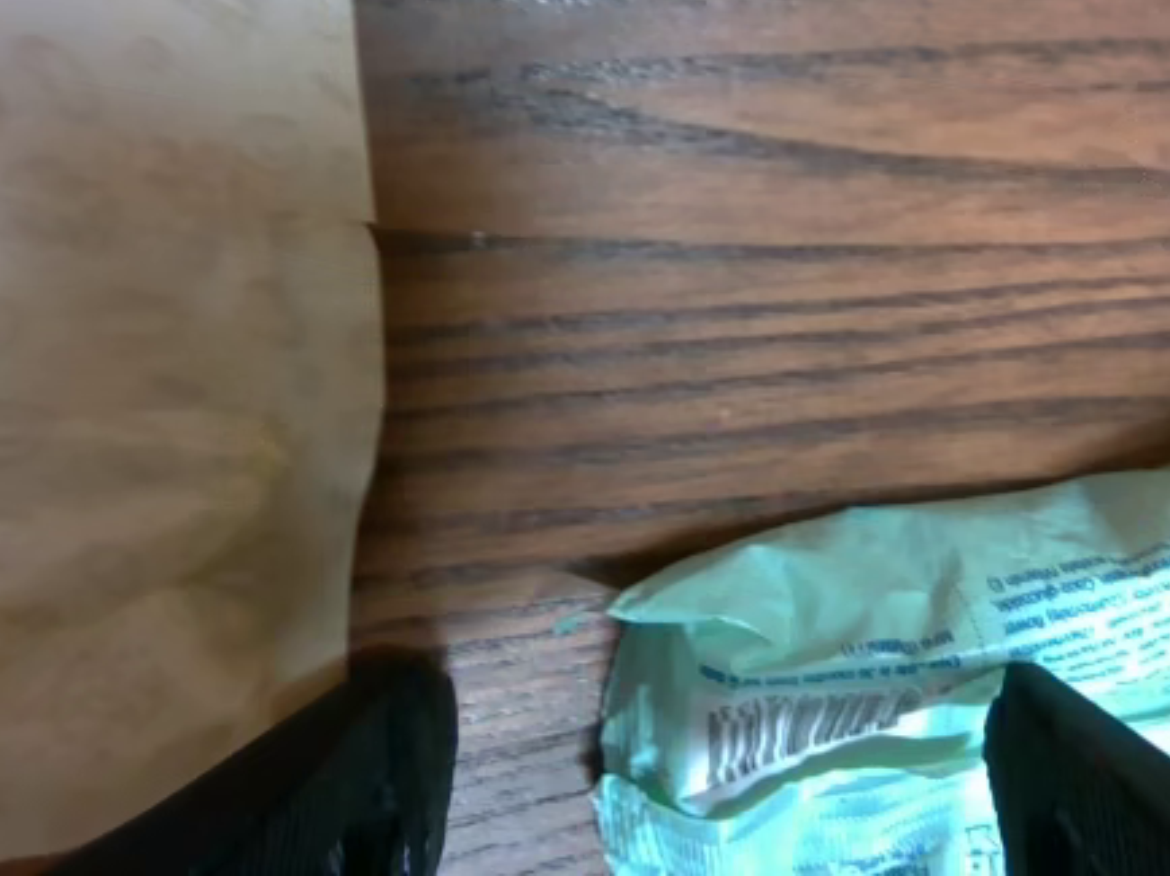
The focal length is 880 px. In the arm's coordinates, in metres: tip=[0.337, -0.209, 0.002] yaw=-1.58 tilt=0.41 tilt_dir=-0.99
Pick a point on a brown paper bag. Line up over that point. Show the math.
Brown paper bag: pixel (90, 340)
Spot straight below the gripper: (699, 702)
Error right in the image ≈ -0.053 m
Error up in the image ≈ 0.041 m
Image right, in the arm's axes = (cos(yaw), sin(yaw)) = (cos(-1.58), sin(-1.58)) = (-0.009, -1.000)
Image up, in the arm's axes = (-sin(yaw), cos(yaw)) = (1.000, -0.009)
Move = error right × image right + error up × image up = -0.053 × (-0.009, -1.000) + 0.041 × (1.000, -0.009) = (0.041, 0.053) m
Target = tip + move = (0.337, -0.209) + (0.041, 0.053) = (0.378, -0.156) m
Distance to move = √(0.041² + 0.053²) = 0.067 m
Lined up before the move (within 0.02 m)? 0.067 ≥ 0.02, so no
